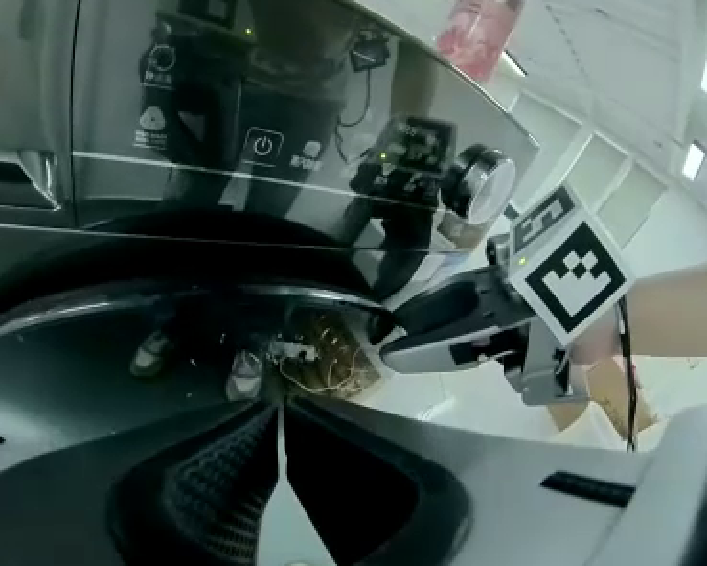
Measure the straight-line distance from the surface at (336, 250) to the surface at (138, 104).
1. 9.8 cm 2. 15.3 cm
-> 2. 15.3 cm
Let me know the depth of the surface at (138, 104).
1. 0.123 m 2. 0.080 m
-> 2. 0.080 m
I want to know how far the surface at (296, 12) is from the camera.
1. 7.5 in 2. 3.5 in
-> 2. 3.5 in
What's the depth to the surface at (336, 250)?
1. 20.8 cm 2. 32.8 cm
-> 1. 20.8 cm
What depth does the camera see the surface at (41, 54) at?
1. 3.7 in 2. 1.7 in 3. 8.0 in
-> 2. 1.7 in
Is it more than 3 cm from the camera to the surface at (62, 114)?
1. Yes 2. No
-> 1. Yes
